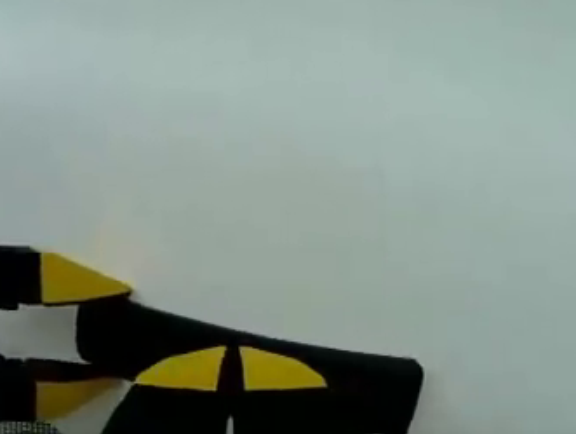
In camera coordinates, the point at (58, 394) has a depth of 4.8 inches.
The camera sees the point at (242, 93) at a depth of 6.3 inches.
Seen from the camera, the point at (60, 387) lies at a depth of 4.9 inches.
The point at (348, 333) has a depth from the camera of 5.5 inches.
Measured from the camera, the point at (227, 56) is 6.4 inches away.
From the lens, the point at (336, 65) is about 5.9 inches away.
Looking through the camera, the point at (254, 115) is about 6.2 inches away.
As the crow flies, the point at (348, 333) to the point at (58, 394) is 4.9 inches.
